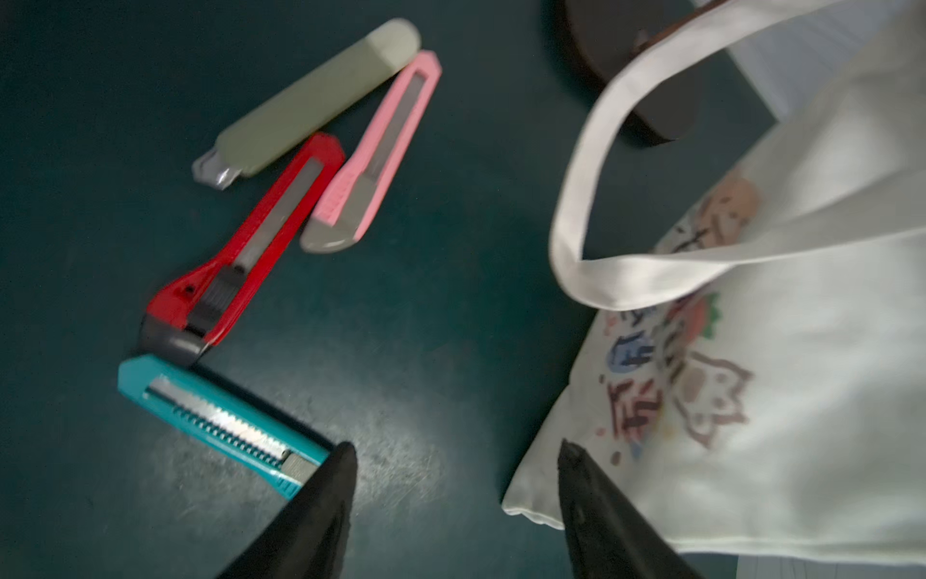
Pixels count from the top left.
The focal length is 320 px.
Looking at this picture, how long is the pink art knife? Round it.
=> 16 centimetres.
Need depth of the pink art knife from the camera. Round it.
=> 22 centimetres.
